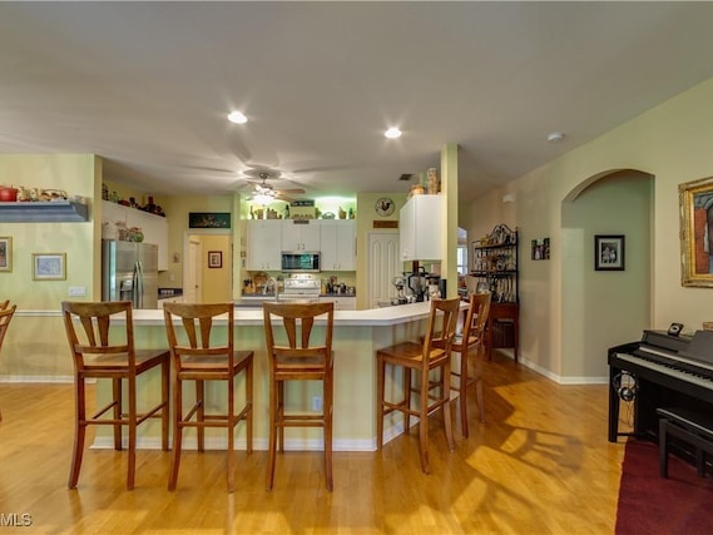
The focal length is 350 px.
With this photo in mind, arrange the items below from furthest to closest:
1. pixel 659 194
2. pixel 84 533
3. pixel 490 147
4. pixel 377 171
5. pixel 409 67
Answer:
pixel 377 171 → pixel 490 147 → pixel 659 194 → pixel 409 67 → pixel 84 533

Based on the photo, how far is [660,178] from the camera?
287 cm

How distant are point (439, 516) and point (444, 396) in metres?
0.84

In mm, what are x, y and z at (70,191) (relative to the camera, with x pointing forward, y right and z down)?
(3975, -3344, -894)

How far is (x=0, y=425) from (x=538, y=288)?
5.74 m

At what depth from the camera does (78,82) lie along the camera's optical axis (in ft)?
7.82

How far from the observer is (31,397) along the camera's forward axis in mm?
3452

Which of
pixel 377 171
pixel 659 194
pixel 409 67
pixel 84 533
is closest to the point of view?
pixel 84 533

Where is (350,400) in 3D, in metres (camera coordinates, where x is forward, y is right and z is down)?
(2.63, -0.05, 1.00)

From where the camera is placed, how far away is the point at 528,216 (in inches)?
191

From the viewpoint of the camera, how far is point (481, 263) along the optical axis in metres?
6.25

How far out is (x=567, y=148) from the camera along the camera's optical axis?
3.81 meters

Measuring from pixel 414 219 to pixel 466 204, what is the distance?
3.70 meters

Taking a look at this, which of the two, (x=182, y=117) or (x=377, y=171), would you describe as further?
(x=377, y=171)

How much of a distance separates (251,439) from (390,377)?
1.14m

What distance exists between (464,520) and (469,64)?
2665 millimetres

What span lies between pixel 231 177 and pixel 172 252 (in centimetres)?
228

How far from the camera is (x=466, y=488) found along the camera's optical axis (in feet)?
7.08

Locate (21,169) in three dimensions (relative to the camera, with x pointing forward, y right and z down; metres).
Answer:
(3.95, -3.91, -1.14)

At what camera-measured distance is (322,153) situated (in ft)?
13.1

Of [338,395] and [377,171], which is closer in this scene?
[338,395]

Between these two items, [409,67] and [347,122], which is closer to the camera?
[409,67]

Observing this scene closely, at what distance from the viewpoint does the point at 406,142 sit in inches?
142
